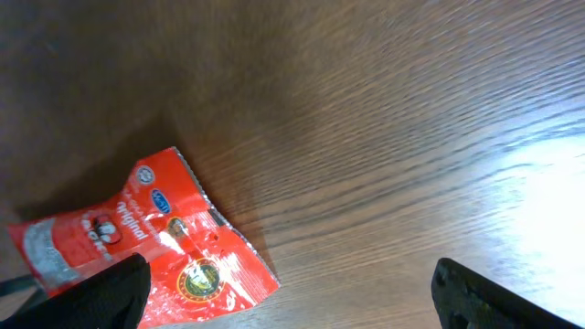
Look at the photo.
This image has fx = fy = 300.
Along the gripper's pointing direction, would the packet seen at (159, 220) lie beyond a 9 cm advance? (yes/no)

No

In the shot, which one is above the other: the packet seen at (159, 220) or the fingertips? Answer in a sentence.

In the shot, the packet seen at (159, 220) is above the fingertips.

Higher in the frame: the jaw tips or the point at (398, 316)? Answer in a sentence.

The jaw tips are higher in the frame.

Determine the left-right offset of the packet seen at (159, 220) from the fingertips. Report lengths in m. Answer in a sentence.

The left/right displacement of the packet seen at (159, 220) relative to the tool tip is 0.07 m to the left.

